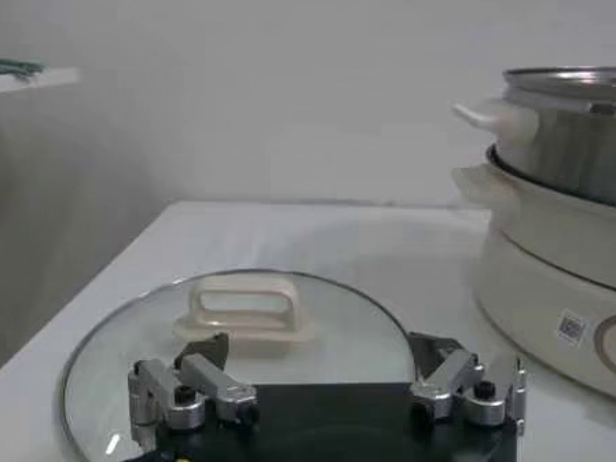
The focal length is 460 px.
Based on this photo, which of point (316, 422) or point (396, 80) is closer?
point (316, 422)

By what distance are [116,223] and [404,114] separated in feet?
1.747

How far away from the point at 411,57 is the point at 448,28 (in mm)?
61

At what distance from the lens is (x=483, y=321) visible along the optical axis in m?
0.441

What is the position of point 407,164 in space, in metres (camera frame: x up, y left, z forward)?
(0.104, -0.156, 0.719)

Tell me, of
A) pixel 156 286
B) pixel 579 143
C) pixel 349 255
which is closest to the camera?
pixel 579 143

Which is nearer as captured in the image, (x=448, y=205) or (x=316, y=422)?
(x=316, y=422)

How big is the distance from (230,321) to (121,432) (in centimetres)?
11.5

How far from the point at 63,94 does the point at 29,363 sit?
1.706 feet

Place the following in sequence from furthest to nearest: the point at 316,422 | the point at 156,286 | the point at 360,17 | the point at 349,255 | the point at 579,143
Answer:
the point at 360,17 → the point at 349,255 → the point at 156,286 → the point at 579,143 → the point at 316,422

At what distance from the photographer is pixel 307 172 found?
29.13 inches

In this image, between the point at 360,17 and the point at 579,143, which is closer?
the point at 579,143

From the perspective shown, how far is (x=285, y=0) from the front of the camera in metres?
0.648

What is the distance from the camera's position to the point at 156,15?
673 millimetres

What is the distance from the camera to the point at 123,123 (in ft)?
2.425

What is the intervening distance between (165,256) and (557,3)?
0.616m

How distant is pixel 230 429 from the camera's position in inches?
5.68

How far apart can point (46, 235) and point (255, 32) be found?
539mm

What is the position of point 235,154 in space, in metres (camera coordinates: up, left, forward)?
(0.124, 0.119, 0.741)

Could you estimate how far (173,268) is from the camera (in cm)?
53.7

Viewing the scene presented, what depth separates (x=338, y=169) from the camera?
733 millimetres

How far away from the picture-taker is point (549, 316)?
0.350m

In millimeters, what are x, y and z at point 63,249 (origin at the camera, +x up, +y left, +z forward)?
(-35, 464, 842)
